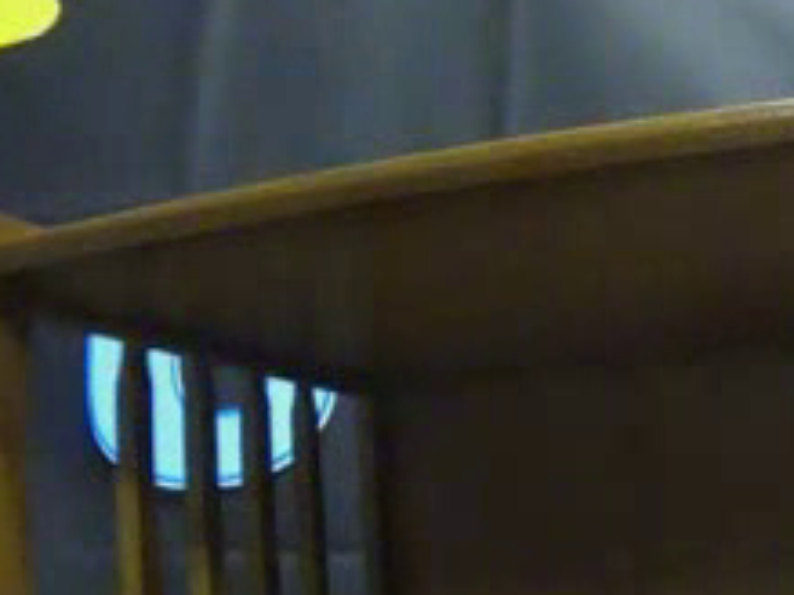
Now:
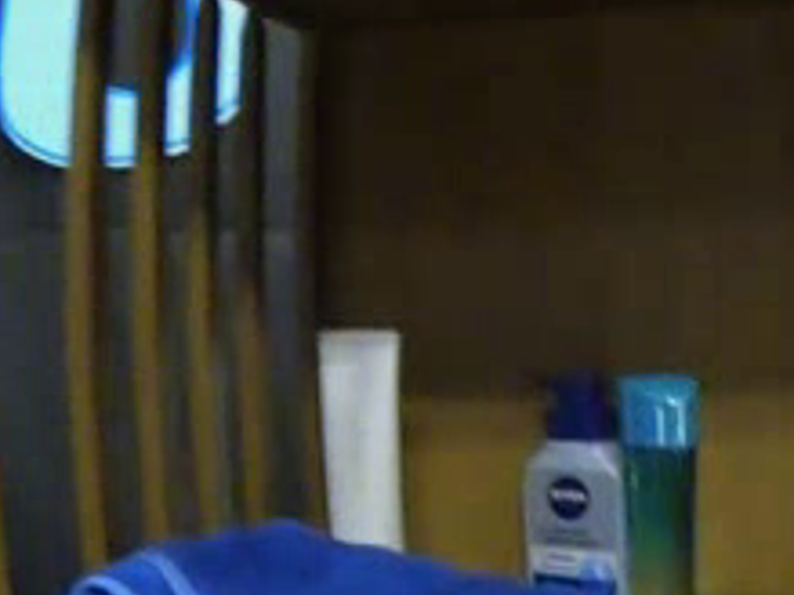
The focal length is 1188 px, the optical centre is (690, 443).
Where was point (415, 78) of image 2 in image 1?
[473, 428]
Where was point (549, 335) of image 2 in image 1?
out of view
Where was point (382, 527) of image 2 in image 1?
out of view
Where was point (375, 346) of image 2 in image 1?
out of view
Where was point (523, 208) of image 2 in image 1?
[587, 559]
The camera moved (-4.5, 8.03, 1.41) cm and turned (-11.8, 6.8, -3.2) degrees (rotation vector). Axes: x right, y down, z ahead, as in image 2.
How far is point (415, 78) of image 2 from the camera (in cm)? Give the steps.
In image 1: (473, 428)
Lens distortion: too large to triangulate
Depth by eye: about 62.5 cm
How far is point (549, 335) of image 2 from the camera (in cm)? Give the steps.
In image 1: out of view, so can't triangulate
Depth by eye: about 63.5 cm
